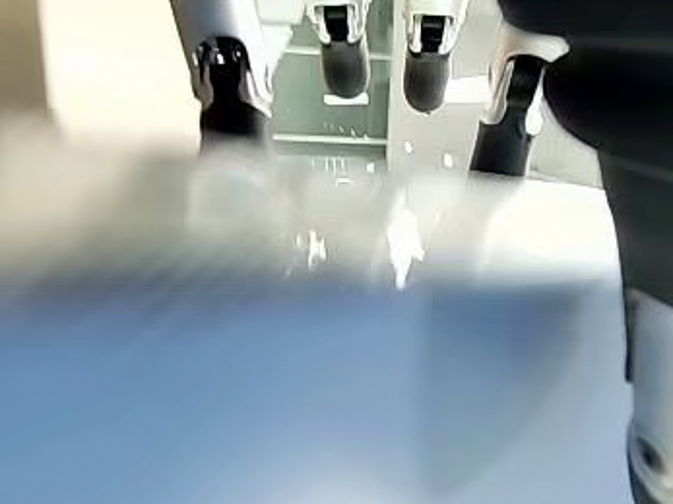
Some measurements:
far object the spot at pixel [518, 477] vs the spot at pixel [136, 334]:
The spot at pixel [518, 477]
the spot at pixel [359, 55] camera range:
7.5 inches
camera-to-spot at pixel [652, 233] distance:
2.4 inches
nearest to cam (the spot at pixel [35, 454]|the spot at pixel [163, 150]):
The spot at pixel [35, 454]
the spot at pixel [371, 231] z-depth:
3.8 inches
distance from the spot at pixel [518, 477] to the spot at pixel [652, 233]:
3.1 inches
